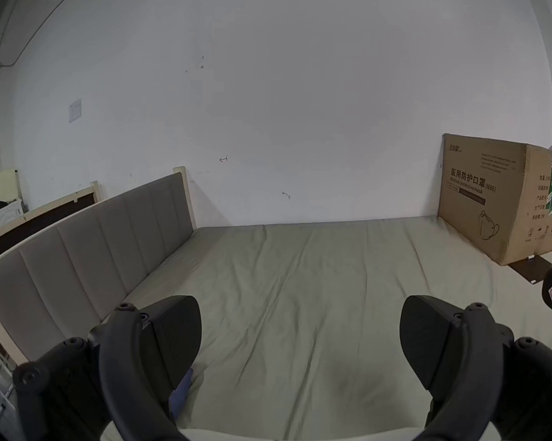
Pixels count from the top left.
**Question:** I'm trying to tell which is farther from the camera, the spot at pixel x=216, y=175 or the spot at pixel x=404, y=271. Answer in a sentence.
**Answer:** The spot at pixel x=216, y=175, it's more distant.

**Question:** I'm trying to tell which is farther from the camera, the spot at pixel x=319, y=25 or the spot at pixel x=395, y=208. Answer in a sentence.
**Answer:** The spot at pixel x=395, y=208, it's more distant.

**Question:** Along the viewing direction, how far away is the spot at pixel x=320, y=25? Tell me briefly.
**Answer:** 0.788 metres.

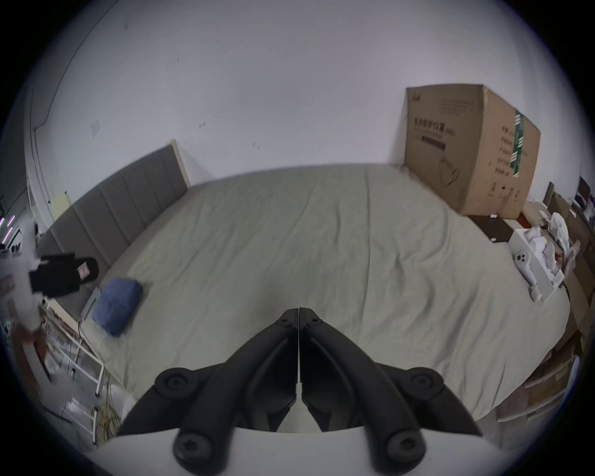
**Question:** I'm trying to tell which is farther from the camera, the spot at pixel x=321, y=163 or the spot at pixel x=383, y=179. Answer in a sentence.
**Answer:** The spot at pixel x=321, y=163, it's more distant.

**Question:** I'm trying to tell which is farther from the camera, the spot at pixel x=418, y=167 or the spot at pixel x=192, y=165. Answer in a sentence.
**Answer:** The spot at pixel x=192, y=165, it's more distant.

**Question:** Along the viewing direction, how far away is the spot at pixel x=415, y=139? Tell me briefly.
**Answer:** 0.722 metres.

